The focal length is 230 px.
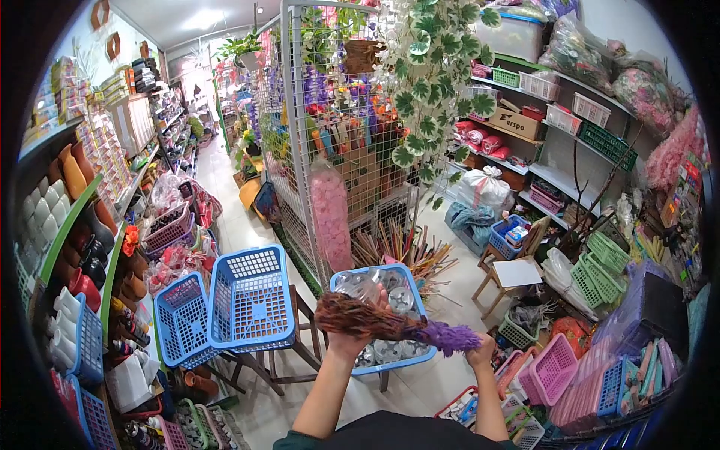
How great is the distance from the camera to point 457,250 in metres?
2.034

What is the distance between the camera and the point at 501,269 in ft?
4.289

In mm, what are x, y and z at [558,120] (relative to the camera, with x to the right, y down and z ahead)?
(1574, -836, 1232)

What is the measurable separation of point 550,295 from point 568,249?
659mm

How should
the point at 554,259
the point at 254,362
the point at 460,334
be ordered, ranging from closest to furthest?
the point at 460,334, the point at 254,362, the point at 554,259

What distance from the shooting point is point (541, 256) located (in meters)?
1.601

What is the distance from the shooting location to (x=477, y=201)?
2035 mm

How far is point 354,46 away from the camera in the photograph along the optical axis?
0.673 metres

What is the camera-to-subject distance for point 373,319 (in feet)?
1.087

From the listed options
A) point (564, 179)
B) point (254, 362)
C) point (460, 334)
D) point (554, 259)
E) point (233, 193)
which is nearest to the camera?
point (460, 334)

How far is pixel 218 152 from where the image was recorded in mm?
4326

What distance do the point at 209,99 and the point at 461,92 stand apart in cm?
730.6

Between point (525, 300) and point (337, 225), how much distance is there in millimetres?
1392

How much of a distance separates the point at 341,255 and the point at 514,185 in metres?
1.848

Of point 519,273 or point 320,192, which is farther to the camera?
point 519,273

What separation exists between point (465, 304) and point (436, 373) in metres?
0.655

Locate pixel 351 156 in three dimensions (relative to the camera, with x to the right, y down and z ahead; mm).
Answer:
(-62, -304, 1014)

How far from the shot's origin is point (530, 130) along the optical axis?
5.122ft

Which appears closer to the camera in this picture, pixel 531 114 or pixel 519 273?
pixel 519 273

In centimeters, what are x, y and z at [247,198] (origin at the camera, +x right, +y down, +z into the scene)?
(-129.6, -26.6, 227.7)

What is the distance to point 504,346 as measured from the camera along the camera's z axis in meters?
1.202

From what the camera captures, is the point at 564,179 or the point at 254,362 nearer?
the point at 254,362

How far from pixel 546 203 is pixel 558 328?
1.231 meters
